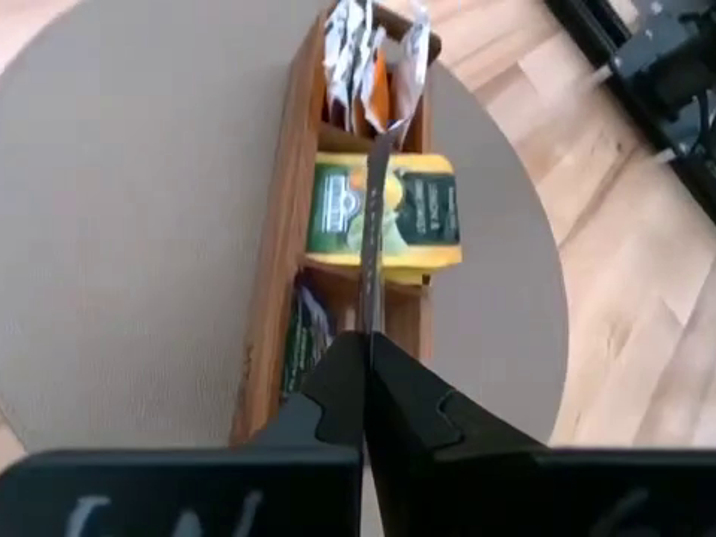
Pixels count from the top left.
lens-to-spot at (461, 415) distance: 6.8 cm.
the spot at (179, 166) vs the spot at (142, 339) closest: The spot at (142, 339).
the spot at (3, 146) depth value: 20.9 cm.
